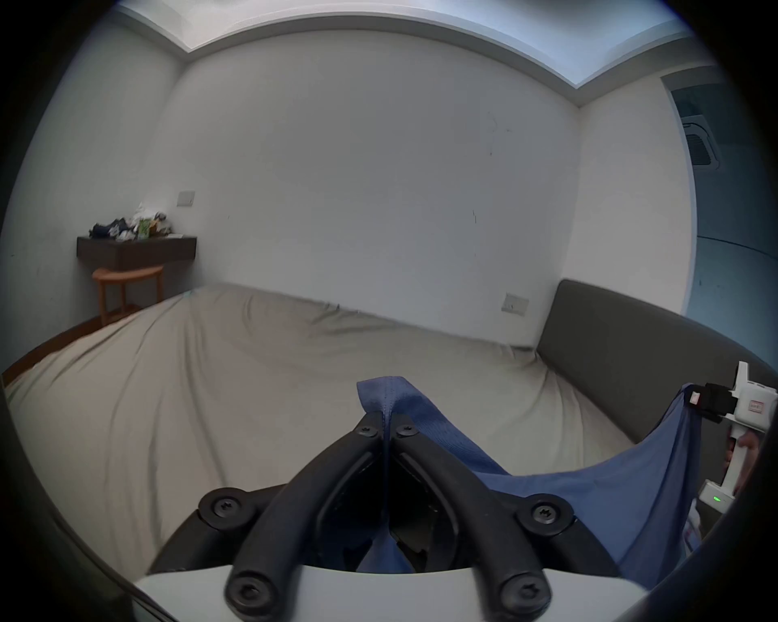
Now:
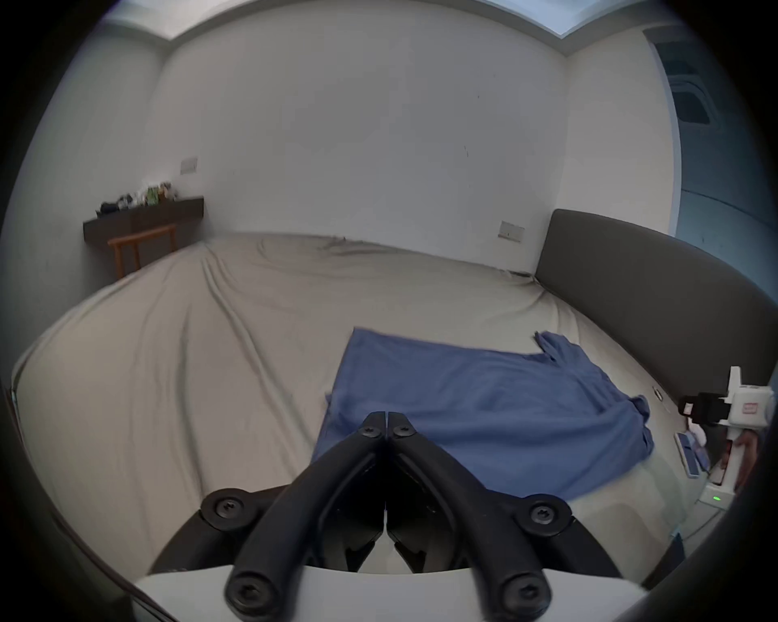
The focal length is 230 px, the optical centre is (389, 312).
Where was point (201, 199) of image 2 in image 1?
[193, 239]
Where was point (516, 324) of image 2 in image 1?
[519, 434]
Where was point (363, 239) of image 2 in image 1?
[358, 308]
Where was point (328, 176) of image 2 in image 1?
[325, 235]
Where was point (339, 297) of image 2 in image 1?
[324, 409]
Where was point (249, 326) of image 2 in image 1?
[220, 451]
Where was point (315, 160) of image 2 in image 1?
[312, 215]
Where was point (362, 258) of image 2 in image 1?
[355, 338]
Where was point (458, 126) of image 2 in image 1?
[468, 188]
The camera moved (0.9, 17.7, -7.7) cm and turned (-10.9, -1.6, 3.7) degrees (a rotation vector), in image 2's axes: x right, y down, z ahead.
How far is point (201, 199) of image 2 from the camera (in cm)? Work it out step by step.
Same point in image 1: (193, 239)
Lens distortion: too large to triangulate
Depth ≈ 107.4 cm
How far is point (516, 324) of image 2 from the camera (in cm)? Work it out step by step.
Same point in image 1: (519, 434)
Lens distortion: too large to triangulate
Depth ≈ 64.6 cm
